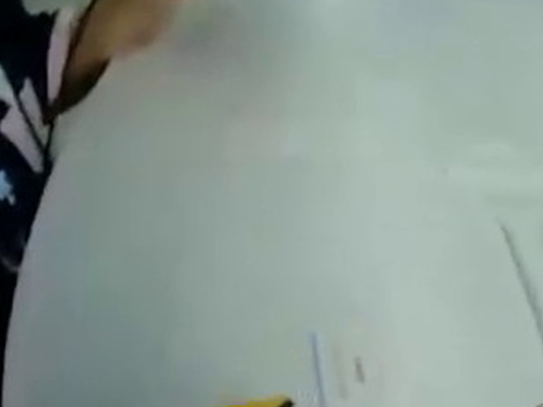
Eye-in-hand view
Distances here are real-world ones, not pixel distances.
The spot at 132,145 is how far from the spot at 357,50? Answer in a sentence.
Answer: In the real scene, the spot at 357,50 and the spot at 132,145 are separated by 232 millimeters, point to point.
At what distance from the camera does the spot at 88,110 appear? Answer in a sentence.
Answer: The estimated depth of the spot at 88,110 from the camera is 303 millimeters.
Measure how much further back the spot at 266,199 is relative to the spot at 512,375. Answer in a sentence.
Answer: Taking the spot at 512,375 as the reference, the spot at 266,199 is farther away by 77 millimeters.
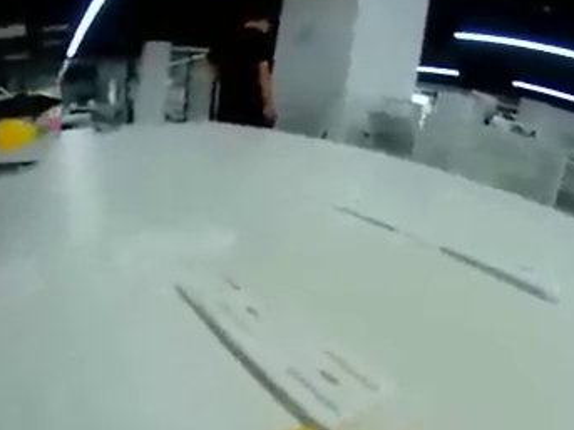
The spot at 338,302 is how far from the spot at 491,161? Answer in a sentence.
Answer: In the real scene, the spot at 491,161 and the spot at 338,302 are separated by 963 millimeters, point to point.
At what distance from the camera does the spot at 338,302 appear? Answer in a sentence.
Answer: The estimated depth of the spot at 338,302 from the camera is 207 millimeters.
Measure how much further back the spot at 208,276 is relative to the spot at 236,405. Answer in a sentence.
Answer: Taking the spot at 236,405 as the reference, the spot at 208,276 is farther away by 100 millimeters.
